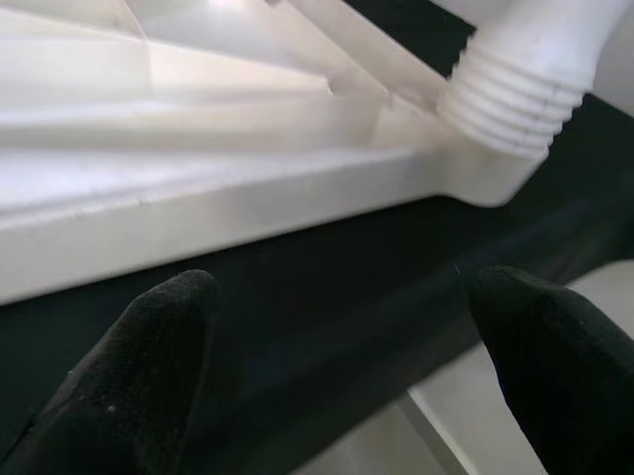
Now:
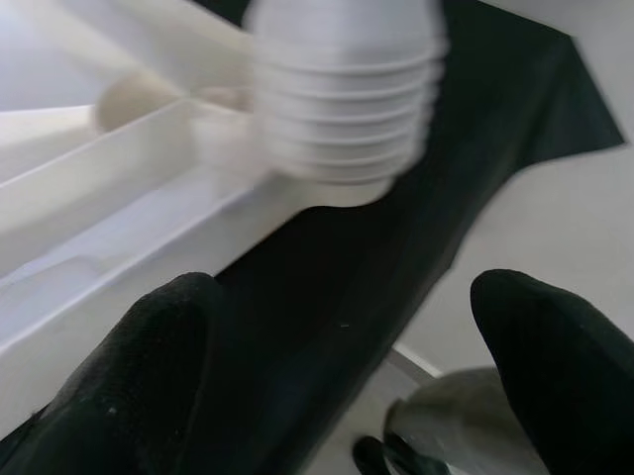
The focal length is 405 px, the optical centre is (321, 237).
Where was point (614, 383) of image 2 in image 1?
on the gripper
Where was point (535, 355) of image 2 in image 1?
on the gripper
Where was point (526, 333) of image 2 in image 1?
on the gripper
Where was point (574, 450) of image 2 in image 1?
on the gripper
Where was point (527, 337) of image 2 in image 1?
on the gripper
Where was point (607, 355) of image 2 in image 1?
on the gripper
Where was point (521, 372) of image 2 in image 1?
on the gripper
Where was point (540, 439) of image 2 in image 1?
on the gripper
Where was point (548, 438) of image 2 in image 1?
on the gripper
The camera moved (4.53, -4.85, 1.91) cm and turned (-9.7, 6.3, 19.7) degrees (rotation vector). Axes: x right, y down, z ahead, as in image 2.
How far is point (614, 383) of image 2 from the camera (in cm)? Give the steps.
Same point in image 1: it moves with the camera, so can't triangulate
Estimated depth ≈ 6.3 cm
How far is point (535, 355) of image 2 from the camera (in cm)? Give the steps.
Same point in image 1: it moves with the camera, so can't triangulate
Estimated depth ≈ 7.8 cm
